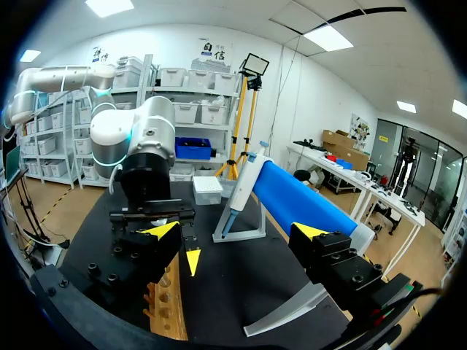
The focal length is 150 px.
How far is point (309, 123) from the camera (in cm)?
277.1
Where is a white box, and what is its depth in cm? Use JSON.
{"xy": [206, 186], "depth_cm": 59.3}
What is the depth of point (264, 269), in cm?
33.4
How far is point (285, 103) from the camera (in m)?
2.482
